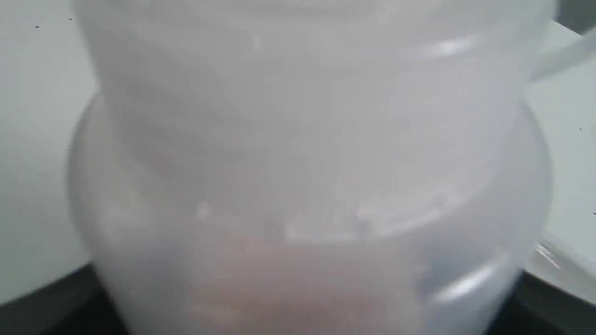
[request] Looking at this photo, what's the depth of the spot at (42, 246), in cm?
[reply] 20.1 centimeters
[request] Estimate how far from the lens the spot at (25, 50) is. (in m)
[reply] 0.286 meters
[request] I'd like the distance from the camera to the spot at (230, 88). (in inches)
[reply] 11.2 inches
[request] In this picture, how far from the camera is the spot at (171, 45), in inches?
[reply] 11.4 inches
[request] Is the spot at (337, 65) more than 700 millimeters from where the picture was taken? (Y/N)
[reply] N
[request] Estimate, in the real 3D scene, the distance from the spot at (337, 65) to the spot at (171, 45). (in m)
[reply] 0.117 meters
